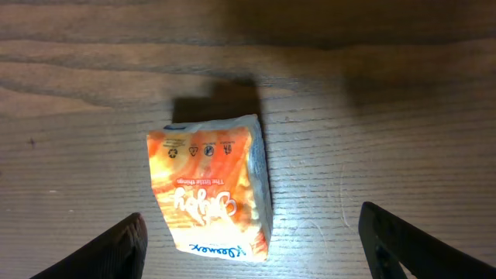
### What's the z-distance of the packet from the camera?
4.4 in

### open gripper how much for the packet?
2.2 in

